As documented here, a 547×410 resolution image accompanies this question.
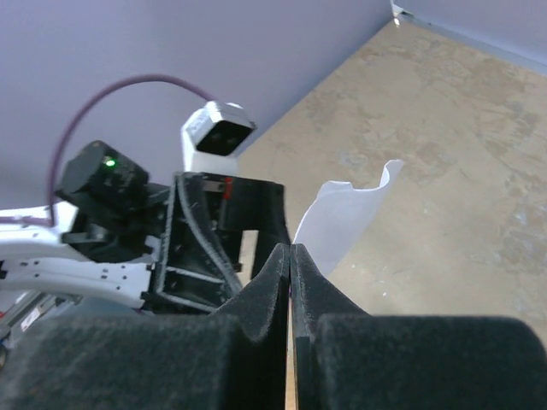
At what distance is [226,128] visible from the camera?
0.317 meters

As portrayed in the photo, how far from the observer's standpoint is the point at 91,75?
67.5 centimetres

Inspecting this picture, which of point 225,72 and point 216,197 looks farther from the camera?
point 225,72

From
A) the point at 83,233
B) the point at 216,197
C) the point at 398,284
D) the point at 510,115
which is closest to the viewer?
the point at 216,197

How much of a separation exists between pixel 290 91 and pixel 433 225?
1.600ft

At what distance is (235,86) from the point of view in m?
0.822

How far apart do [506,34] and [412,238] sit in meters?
0.433

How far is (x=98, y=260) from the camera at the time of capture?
0.425 m

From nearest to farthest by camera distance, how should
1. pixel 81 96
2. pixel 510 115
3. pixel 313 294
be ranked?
pixel 313 294, pixel 510 115, pixel 81 96

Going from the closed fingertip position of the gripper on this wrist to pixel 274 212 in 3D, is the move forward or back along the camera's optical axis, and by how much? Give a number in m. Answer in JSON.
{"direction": "forward", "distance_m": 0.208}

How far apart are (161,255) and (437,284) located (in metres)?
0.426

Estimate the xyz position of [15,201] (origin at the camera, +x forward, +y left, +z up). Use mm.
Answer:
(737, 495, 7)

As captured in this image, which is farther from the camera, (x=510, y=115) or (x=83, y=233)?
(x=510, y=115)

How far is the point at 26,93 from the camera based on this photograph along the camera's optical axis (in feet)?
2.109

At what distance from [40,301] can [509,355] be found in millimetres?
1147

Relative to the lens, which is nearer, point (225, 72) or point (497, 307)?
point (497, 307)

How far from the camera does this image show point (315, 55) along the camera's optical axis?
2.878ft

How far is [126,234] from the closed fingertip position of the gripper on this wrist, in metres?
0.289

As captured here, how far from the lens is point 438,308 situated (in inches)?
20.75

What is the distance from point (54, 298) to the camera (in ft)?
3.065

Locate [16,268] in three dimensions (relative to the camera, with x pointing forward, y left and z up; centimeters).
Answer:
(53.1, 35.7, -8.9)

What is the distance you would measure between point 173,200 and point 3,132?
1.797ft

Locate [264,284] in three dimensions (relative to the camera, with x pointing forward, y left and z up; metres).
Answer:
(0.098, 0.002, -0.021)

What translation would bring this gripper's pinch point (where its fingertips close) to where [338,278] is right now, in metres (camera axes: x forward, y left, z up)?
(0.475, -0.105, -0.107)

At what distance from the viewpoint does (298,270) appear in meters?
0.108

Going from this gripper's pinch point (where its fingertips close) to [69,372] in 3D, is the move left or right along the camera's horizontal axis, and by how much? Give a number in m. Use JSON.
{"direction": "left", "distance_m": 0.024}

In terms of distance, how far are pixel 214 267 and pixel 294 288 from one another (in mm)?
189
